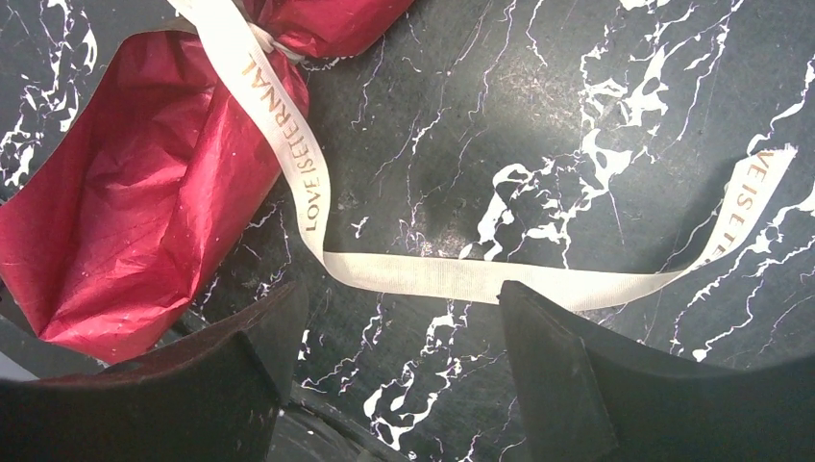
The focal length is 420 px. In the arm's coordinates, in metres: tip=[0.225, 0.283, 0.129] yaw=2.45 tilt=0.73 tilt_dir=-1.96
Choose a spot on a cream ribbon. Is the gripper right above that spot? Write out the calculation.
Cream ribbon: pixel (462, 279)
Spot straight below the gripper: (439, 231)
Offset right in the picture ≈ 0.014 m
Offset up in the picture ≈ -0.030 m
Picture right, in the arm's axes = (cos(yaw), sin(yaw)) = (cos(2.45), sin(2.45)) = (-0.770, 0.638)
Picture up, in the arm's axes = (-sin(yaw), cos(yaw)) = (-0.638, -0.770)
Move = offset right × picture right + offset up × picture up = 0.014 × (-0.770, 0.638) + (-0.030) × (-0.638, -0.770) = (0.008, 0.032) m
New position = tip + move = (0.225, 0.283) + (0.008, 0.032) = (0.233, 0.315) m
Length of the move = √(0.008² + 0.032²) = 0.033 m
Lined up (within 0.02 m)? 0.033 ≥ 0.02, so no
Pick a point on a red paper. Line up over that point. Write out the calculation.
Red paper: pixel (126, 218)
Spot straight below the gripper: (439, 231)
Offset right in the picture ≈ -0.148 m
Offset up in the picture ≈ 0.014 m
Picture right, in the arm's axes = (cos(yaw), sin(yaw)) = (cos(2.45), sin(2.45)) = (-0.770, 0.638)
Picture up, in the arm's axes = (-sin(yaw), cos(yaw)) = (-0.638, -0.770)
Move = offset right × picture right + offset up × picture up = -0.148 × (-0.770, 0.638) + 0.014 × (-0.638, -0.770) = (0.105, -0.105) m
New position = tip + move = (0.225, 0.283) + (0.105, -0.105) = (0.330, 0.178) m
Length of the move = √(0.105² + (-0.105)²) = 0.148 m
Lined up already (within 0.02 m)? 0.148 ≥ 0.02, so no
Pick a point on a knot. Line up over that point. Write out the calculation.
Knot: pixel (270, 43)
Spot straight below the gripper: (439, 231)
Offset right in the picture ≈ -0.077 m
Offset up in the picture ≈ 0.100 m
Picture right, in the arm's axes = (cos(yaw), sin(yaw)) = (cos(2.45), sin(2.45)) = (-0.770, 0.638)
Picture up, in the arm's axes = (-sin(yaw), cos(yaw)) = (-0.638, -0.770)
Move = offset right × picture right + offset up × picture up = -0.077 × (-0.770, 0.638) + 0.100 × (-0.638, -0.770) = (-0.005, -0.126) m
New position = tip + move = (0.225, 0.283) + (-0.005, -0.126) = (0.220, 0.157) m
Length of the move = √((-0.005)² + (-0.126)²) = 0.126 m
Lined up already (within 0.02 m)? 0.126 ≥ 0.02, so no
